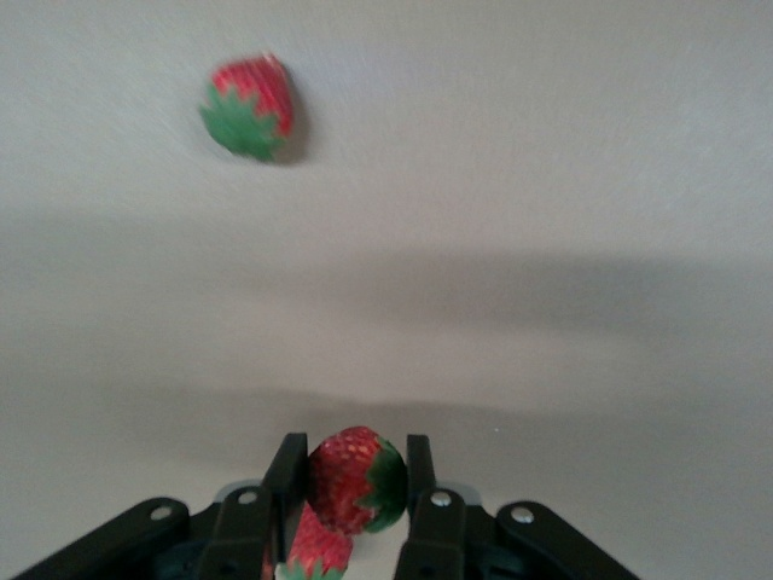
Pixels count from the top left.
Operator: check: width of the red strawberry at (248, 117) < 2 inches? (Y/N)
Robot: Y
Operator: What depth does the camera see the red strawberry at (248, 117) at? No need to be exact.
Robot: about 6 inches
